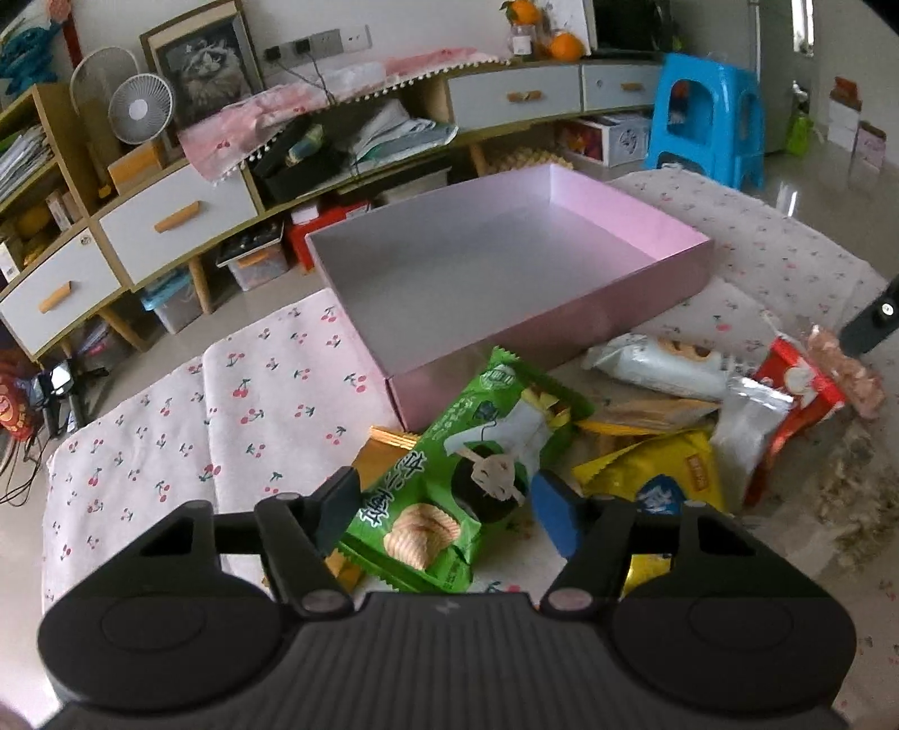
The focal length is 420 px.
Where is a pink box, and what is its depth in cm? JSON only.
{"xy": [544, 262], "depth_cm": 31.8}
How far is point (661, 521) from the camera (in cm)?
8.6
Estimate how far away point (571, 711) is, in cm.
3.6
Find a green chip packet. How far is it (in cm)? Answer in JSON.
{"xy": [513, 411], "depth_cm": 16.6}
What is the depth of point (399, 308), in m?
0.300
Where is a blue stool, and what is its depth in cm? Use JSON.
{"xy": [719, 135], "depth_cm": 89.7}
